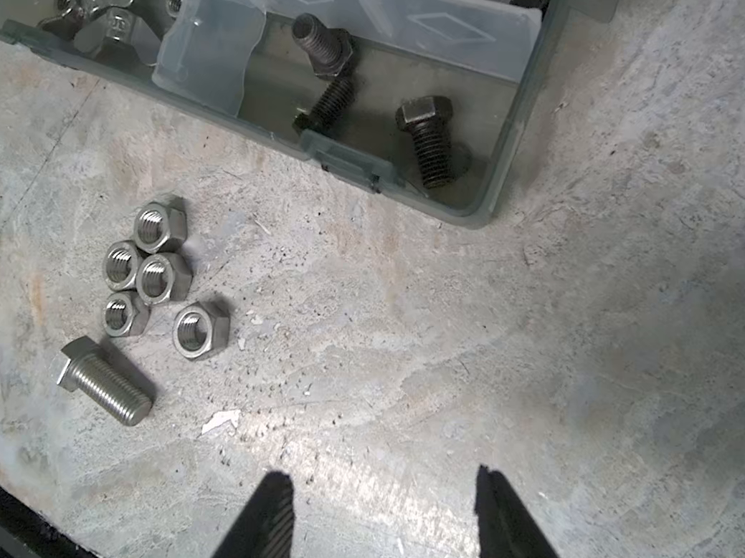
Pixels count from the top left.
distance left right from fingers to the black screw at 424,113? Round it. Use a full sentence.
The TCP must translate sideways to align with the black screw at 424,113, by 2 centimeters right.
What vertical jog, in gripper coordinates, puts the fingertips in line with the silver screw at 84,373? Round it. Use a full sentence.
The gripper's vertical error to the silver screw at 84,373, expressed in its own frame, is 8 centimeters down.
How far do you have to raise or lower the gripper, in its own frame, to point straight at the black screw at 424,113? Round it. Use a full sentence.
In the gripper frame, the vertical correction needed to align with the black screw at 424,113 is 4 centimeters up.
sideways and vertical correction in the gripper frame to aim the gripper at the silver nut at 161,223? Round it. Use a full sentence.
To line the gripper up with the silver nut at 161,223 in its own frame, it should move 11 centimeters left and 3 centimeters down.
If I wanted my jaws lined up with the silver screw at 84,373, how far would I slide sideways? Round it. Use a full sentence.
For the fingers to line up with the silver screw at 84,373, the hand should shift 14 centimeters left.
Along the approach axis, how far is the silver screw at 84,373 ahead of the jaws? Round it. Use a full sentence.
Ignoring sideways offset, the silver screw at 84,373 is ahead of the fingertips along the gripper's pointing direction by 12 centimeters.
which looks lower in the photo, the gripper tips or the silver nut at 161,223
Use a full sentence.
The gripper tips are lower in the photo.
